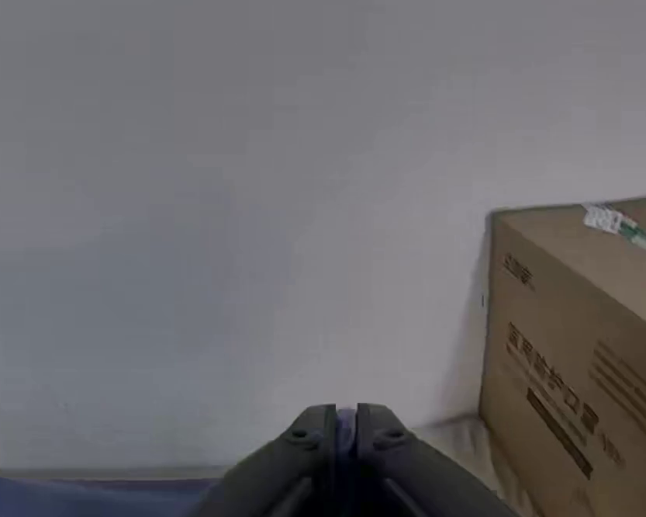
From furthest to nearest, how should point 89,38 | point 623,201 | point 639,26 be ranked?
point 623,201, point 639,26, point 89,38

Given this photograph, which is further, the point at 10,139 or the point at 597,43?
the point at 597,43

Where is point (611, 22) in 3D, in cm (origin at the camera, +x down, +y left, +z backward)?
(-47.0, -57.9, -67.3)

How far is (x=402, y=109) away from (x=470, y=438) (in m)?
0.724

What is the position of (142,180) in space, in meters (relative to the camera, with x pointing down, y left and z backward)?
(-0.126, 0.301, -0.686)

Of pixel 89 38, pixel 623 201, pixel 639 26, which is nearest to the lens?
pixel 89 38

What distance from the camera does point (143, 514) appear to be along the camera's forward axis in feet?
2.577

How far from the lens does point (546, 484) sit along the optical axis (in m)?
0.678

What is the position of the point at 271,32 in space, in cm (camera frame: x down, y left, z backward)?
(-35.2, 8.4, -62.7)

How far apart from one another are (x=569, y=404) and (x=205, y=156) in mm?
710

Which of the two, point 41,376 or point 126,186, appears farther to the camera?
point 41,376

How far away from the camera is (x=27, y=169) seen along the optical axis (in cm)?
64.4

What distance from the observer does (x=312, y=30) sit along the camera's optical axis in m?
0.635

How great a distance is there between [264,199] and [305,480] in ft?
2.207

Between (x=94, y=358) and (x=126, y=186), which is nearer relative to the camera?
(x=126, y=186)

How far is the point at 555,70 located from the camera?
0.706 metres

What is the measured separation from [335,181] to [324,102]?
0.134m

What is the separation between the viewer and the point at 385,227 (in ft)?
2.568

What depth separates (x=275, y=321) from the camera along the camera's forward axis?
0.818 meters

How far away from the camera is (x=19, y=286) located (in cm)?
71.5

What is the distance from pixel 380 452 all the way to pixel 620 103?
97.3cm

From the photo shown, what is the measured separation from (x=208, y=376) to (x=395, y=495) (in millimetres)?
826

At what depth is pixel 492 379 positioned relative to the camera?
897 millimetres
